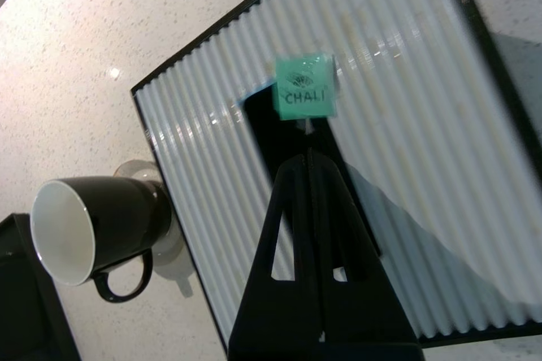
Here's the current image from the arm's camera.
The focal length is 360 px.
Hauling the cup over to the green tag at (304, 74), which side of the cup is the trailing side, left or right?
left

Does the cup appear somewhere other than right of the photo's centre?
yes

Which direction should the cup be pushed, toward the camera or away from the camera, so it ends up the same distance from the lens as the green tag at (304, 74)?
toward the camera

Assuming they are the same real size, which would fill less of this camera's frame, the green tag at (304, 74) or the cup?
the cup

